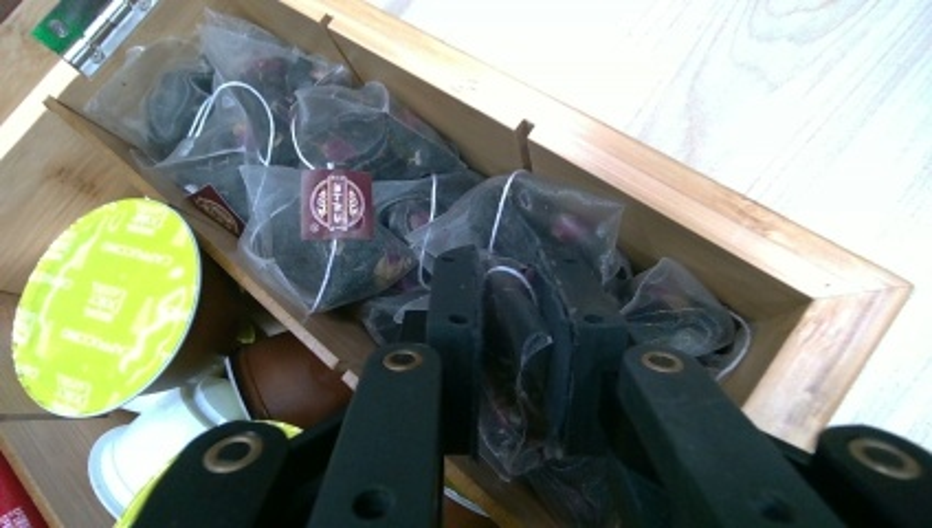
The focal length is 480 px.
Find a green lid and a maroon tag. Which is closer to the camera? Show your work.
Green lid: at (104, 302), depth ≈ 11.3 cm
Maroon tag: at (337, 205), depth ≈ 13.5 cm
Depths: 11.3 < 13.5
Answer: green lid
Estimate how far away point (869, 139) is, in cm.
16.7
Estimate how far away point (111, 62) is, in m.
0.16
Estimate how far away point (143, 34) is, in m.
0.16
